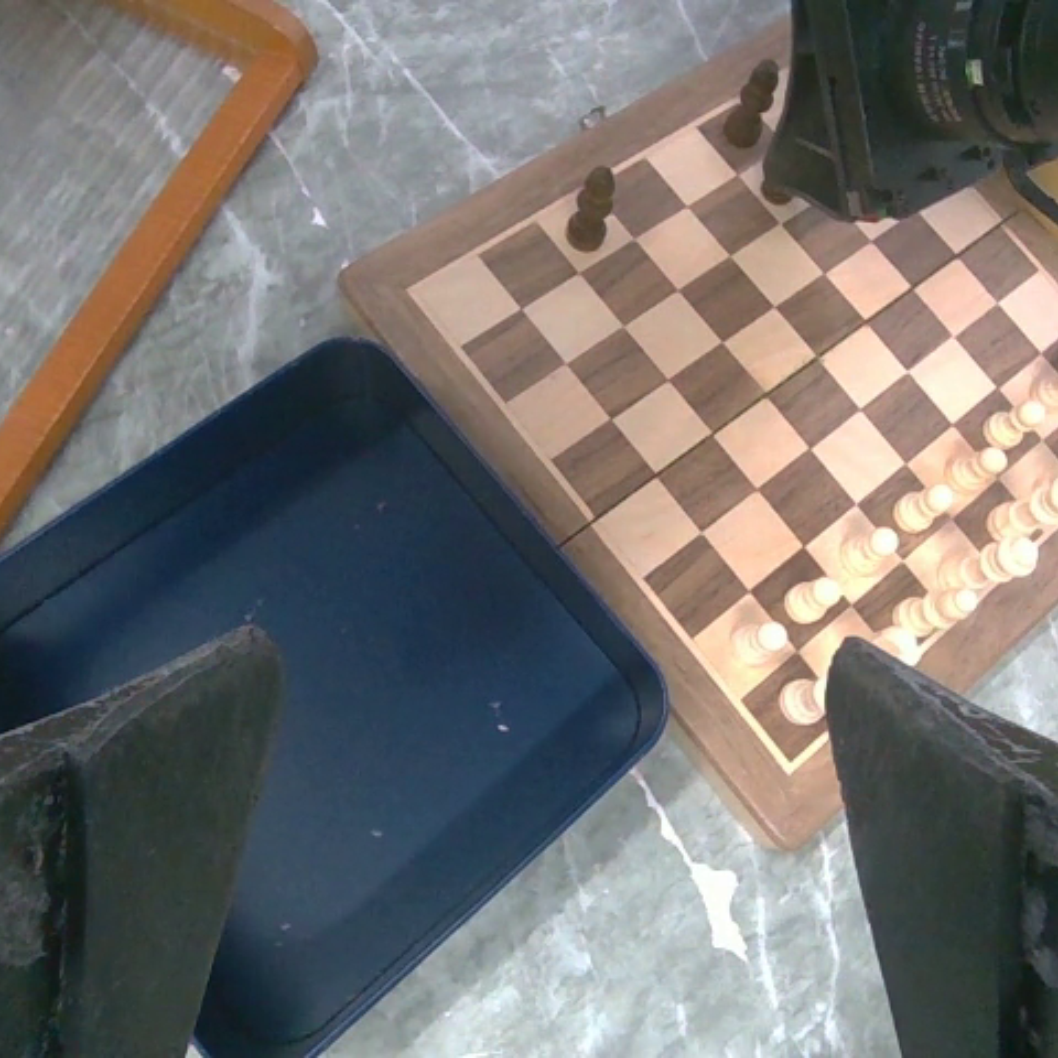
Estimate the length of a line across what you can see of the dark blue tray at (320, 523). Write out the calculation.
Physical size ≈ 19.6 cm
Opposite edges: (131, 470), (470, 910)
Size in pixels = √((470 - 131)² + (910 - 470)²) = 555 px
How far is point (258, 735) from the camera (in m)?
0.14
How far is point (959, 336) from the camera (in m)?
0.42
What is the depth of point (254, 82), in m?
0.40
